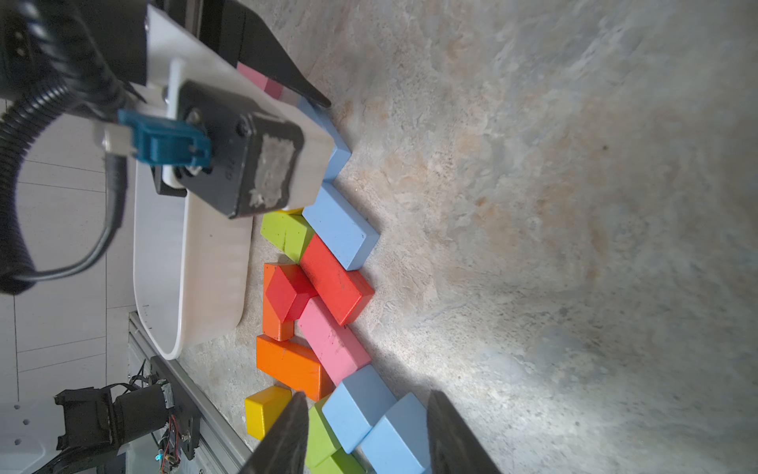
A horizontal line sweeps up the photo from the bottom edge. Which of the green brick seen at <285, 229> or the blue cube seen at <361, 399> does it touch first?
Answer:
The blue cube
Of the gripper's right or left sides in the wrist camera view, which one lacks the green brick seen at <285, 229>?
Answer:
Right
